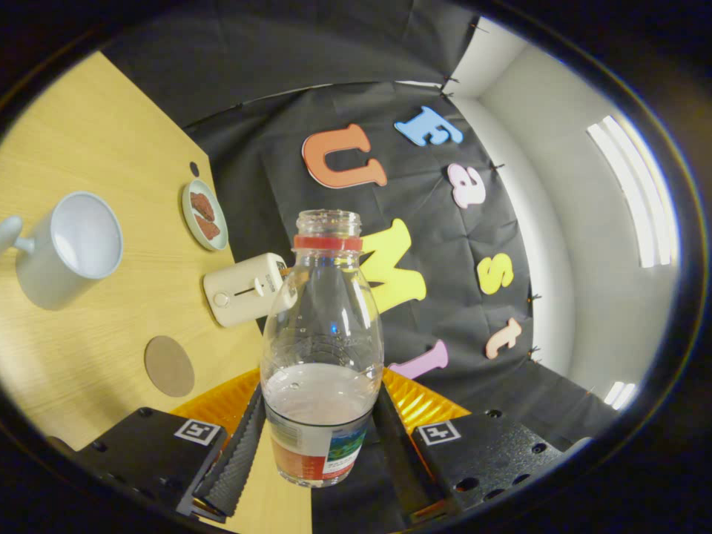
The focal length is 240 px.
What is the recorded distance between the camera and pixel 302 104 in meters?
0.823

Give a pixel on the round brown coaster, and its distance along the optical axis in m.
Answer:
[169, 366], 0.234 m

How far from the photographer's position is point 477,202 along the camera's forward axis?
42.28 inches

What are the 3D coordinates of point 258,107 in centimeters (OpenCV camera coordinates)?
(-38.7, -81.5, 78.0)

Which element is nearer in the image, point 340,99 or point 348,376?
point 348,376

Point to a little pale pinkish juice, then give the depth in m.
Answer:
[320,393], 0.089 m

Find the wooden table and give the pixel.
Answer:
(84,133)

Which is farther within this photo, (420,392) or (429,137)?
(429,137)

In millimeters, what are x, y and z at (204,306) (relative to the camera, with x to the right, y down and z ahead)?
(-300, 90, 412)

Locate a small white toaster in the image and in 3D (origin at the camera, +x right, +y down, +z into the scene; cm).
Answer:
(245, 289), at (-21.6, 5.0, 44.1)

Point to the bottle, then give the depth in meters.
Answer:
(322, 348), 0.092 meters

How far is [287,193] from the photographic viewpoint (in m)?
0.810

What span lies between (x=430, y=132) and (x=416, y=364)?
125.8 centimetres

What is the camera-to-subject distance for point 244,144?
2.531 ft

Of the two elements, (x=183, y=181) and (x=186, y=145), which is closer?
(x=183, y=181)

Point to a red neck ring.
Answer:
[328,242]

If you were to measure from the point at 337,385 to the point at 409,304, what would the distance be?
877 mm

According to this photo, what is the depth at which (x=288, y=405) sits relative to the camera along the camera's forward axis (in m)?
0.088

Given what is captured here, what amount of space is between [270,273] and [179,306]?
0.621 feet

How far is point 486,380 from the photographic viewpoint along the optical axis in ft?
3.438

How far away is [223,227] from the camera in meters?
0.653

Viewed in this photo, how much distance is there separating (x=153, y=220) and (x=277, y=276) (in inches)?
11.05

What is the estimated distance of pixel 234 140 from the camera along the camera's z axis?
766mm
